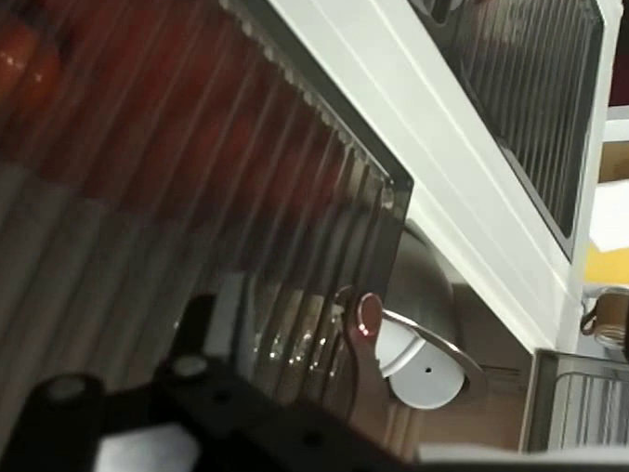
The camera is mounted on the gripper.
How far is the metal bowl at (424,292) from where the picture was taken?
14.3 inches.

Please identify which of the point at (214,266) and the point at (422,341) is nearest the camera.
The point at (214,266).

Compute the depth of the point at (363,443) in camera coordinates.
3.6 inches.

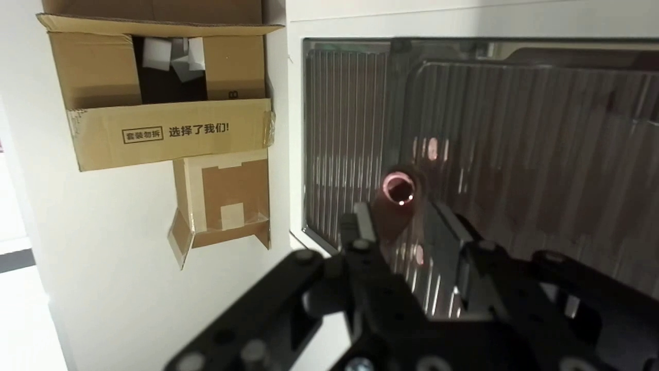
How far is the point at (151,201) from where the picture was taken?
56.3 inches.

Please identify which of the point at (376,240) and the point at (231,122) is nearest the camera.
The point at (376,240).

Compute the depth of the point at (258,202) in camera coordinates.
55.8 inches.

